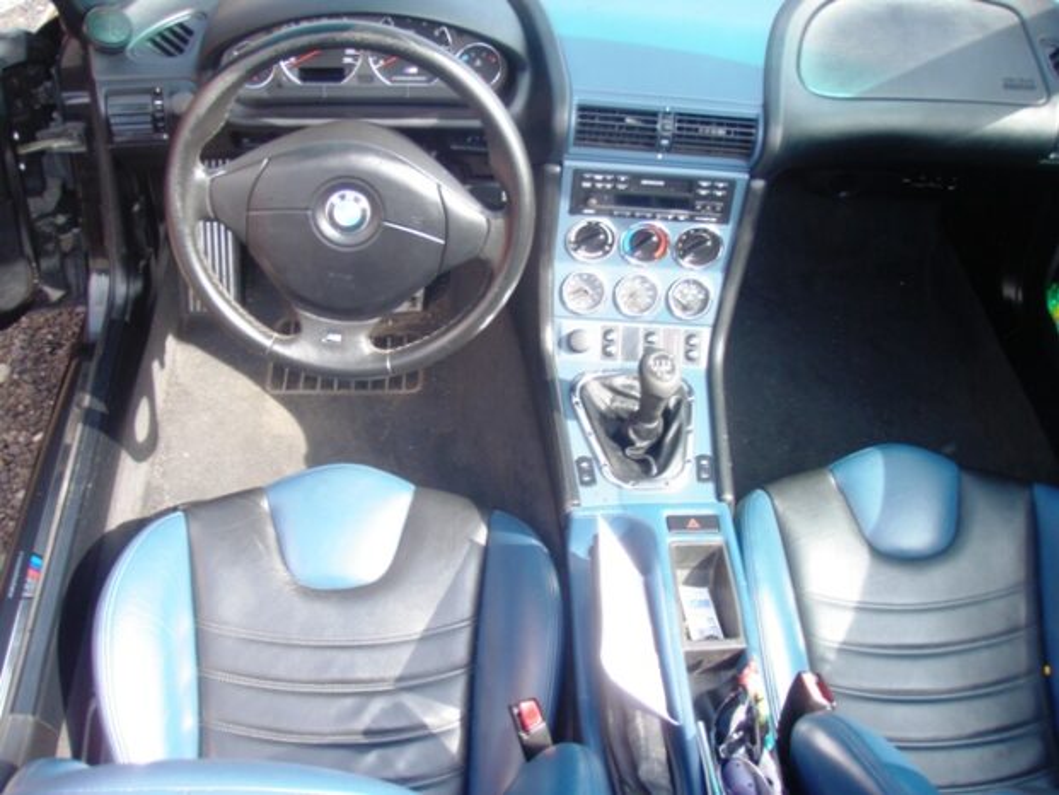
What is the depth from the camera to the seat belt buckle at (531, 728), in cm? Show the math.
Edges: (521, 700), (540, 753)
Actual span parallel to the image plane ~ 5.7 cm
Apparent span = sqrt((540 - 521)**2 + (753 - 700)**2) = 56 px
Focal length ~ 1160 px
Distance = focal length * actual span / apparent span = 1160 * 5.7 / 56 = 118.1 cm
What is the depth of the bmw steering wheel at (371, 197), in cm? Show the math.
Edges: (164, 197), (535, 197)
Actual span parallel to the image plane ~ 39.2 cm
Apparent span = 535 - 164 = 371 px
Distance = focal length * actual span / apparent span = 1160 * 39.2 / 371 = 122.6 cm
